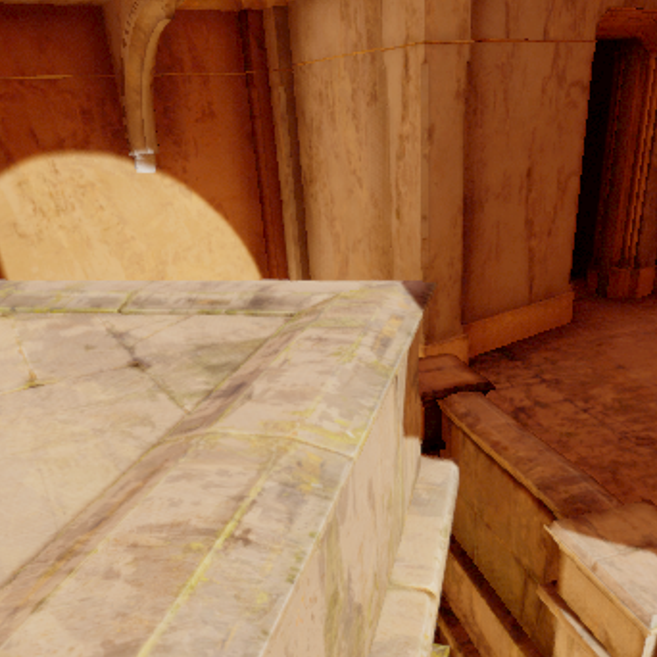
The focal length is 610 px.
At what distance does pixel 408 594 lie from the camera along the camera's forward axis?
2.04 metres

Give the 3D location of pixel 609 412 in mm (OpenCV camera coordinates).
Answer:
(3062, 939, 6509)

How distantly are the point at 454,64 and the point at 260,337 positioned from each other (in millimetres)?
5792

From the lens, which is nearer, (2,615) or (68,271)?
(2,615)

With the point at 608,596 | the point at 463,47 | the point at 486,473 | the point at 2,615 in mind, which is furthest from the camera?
the point at 463,47

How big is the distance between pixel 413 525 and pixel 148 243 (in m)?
7.34

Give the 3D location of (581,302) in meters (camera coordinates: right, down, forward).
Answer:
(4.28, -0.36, 10.44)

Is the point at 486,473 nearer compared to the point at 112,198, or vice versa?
the point at 486,473

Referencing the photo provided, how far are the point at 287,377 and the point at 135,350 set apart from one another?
72 cm

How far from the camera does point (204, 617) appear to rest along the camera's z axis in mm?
812

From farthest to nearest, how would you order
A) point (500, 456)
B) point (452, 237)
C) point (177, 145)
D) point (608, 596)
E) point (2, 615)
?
point (177, 145)
point (452, 237)
point (500, 456)
point (608, 596)
point (2, 615)

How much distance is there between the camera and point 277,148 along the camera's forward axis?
374 inches

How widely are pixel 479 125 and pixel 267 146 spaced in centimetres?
323

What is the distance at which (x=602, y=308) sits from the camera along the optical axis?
33.0 ft

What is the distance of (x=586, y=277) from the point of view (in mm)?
10906

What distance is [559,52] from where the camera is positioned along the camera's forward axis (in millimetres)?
8104

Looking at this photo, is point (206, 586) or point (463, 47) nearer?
point (206, 586)

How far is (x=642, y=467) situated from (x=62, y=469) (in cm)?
543

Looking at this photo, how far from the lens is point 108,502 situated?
1.14m

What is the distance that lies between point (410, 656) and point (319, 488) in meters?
1.00

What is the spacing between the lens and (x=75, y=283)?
289cm

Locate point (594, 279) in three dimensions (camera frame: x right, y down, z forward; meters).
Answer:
(4.63, -0.77, 10.76)

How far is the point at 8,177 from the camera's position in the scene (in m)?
7.84
